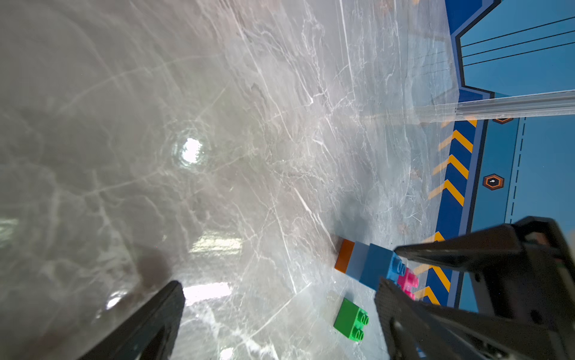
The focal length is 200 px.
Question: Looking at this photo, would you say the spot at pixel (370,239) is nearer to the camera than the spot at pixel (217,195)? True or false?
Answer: False

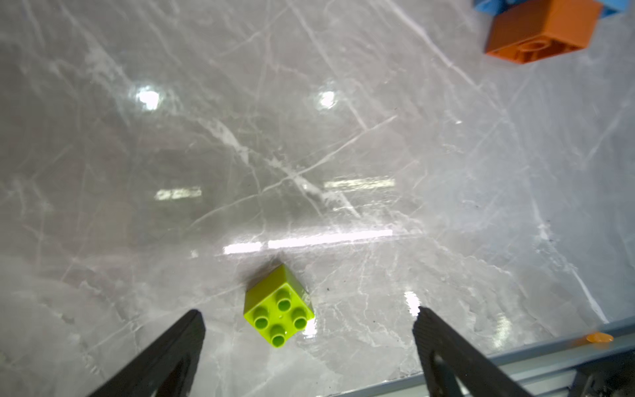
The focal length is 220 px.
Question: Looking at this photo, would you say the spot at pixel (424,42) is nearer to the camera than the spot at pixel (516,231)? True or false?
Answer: True

